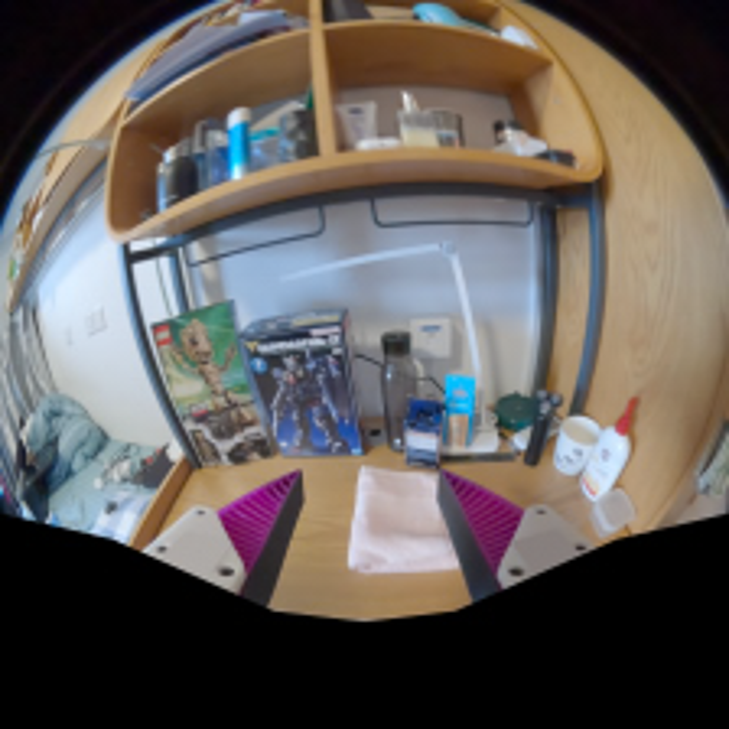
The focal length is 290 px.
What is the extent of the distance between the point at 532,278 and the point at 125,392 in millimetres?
1395

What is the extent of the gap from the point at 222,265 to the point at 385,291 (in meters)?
0.40

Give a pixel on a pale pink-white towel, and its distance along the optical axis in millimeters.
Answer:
[398,522], 391 millimeters

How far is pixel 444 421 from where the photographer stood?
52.5cm

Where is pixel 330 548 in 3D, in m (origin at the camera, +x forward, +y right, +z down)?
(0.396, -0.057, 0.305)

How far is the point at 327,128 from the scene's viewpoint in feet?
0.82

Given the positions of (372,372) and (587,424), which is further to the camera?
(372,372)

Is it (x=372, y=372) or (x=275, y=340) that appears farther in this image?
(x=372, y=372)

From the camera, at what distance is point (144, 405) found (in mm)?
819

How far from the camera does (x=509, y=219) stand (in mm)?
525

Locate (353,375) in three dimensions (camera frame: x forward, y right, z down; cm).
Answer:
(52.4, -2.2, 2.3)

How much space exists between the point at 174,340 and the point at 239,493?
35.1cm

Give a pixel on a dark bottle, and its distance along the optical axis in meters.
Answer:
(398, 385), 0.535 meters

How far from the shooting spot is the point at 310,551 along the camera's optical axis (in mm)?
392

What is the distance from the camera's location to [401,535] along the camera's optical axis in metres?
0.36

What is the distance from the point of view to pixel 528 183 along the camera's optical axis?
1.142ft

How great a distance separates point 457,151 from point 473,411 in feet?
1.45

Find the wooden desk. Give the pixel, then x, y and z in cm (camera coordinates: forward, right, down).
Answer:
(343,574), at (34.7, -3.3, 32.4)

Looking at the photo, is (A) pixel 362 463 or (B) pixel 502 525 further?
(A) pixel 362 463

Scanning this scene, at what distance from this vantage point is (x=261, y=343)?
1.583ft
